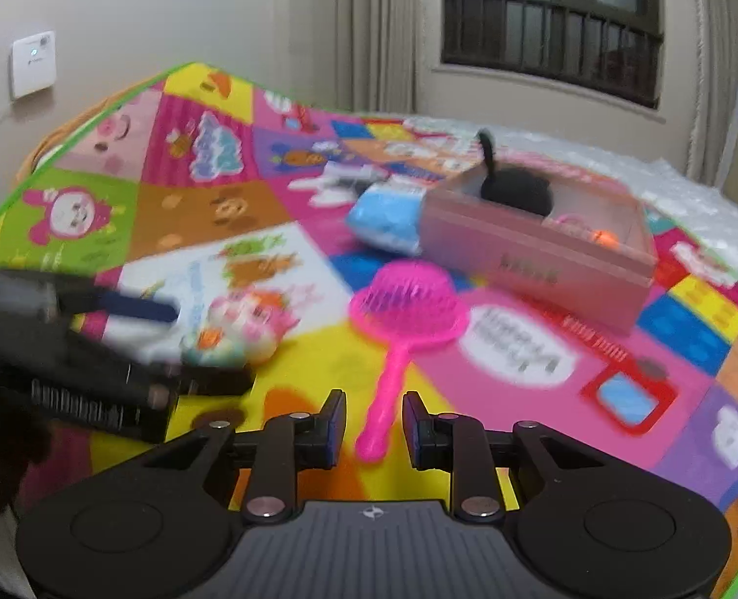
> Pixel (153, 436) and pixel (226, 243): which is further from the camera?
That would be pixel (226, 243).
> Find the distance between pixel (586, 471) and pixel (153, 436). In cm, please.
My estimate is 13.2 centimetres.
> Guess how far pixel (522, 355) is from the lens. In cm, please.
It's about 21.3 centimetres away.
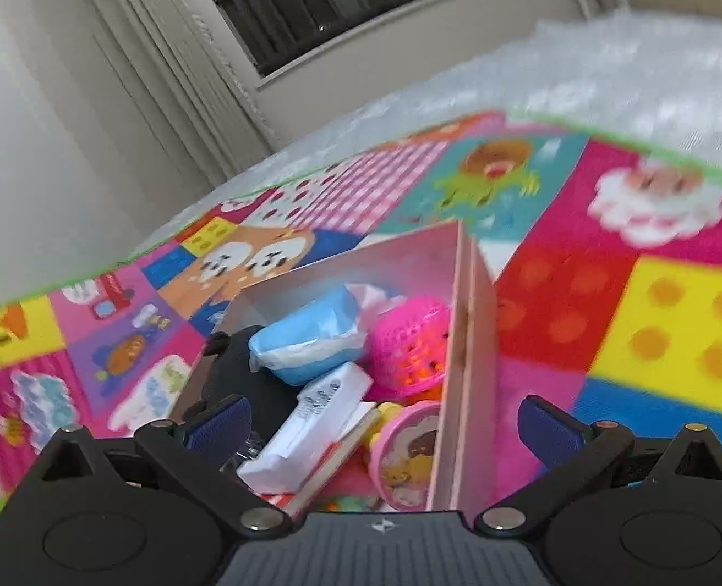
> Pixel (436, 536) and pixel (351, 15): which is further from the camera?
That would be pixel (351, 15).
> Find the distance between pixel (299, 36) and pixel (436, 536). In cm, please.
My estimate is 221.7 centimetres.
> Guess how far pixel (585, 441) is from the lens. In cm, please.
It's about 7.9 centimetres away.
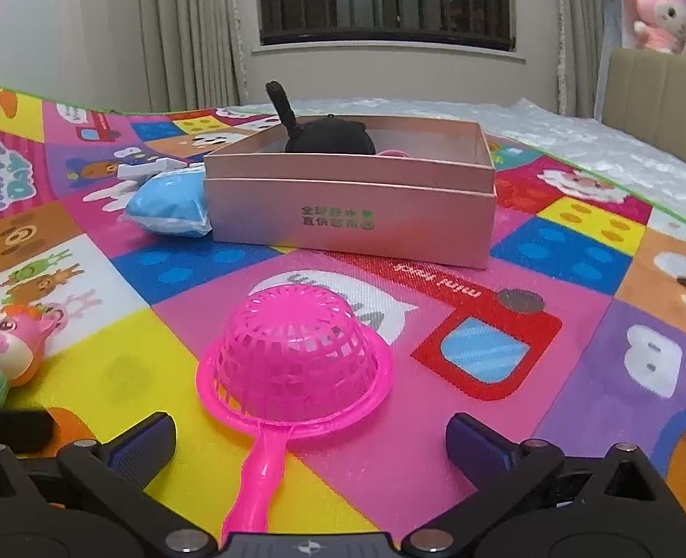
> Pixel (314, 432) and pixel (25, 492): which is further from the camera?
That would be pixel (314, 432).
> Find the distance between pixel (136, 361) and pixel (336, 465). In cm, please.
My estimate is 10.9 centimetres.
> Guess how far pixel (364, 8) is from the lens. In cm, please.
It's about 192.9 centimetres away.
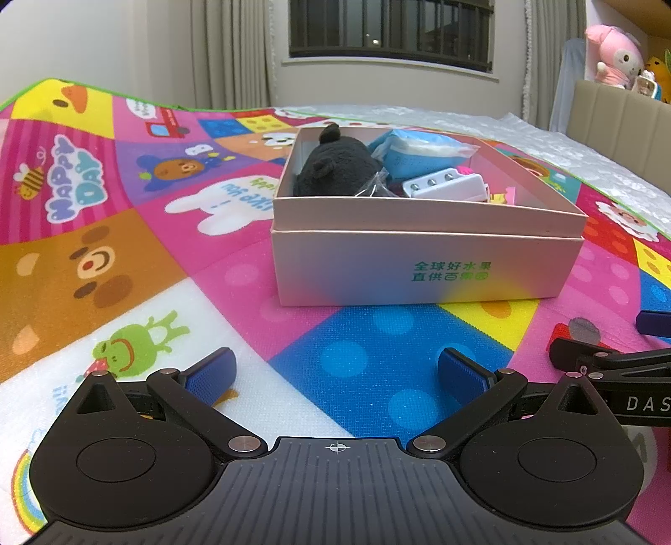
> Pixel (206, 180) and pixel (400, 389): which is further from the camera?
That would be pixel (206, 180).
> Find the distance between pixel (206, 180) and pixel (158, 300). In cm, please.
My estimate is 24.1 centimetres.
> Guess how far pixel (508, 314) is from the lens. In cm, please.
It's about 17.6 centimetres away.
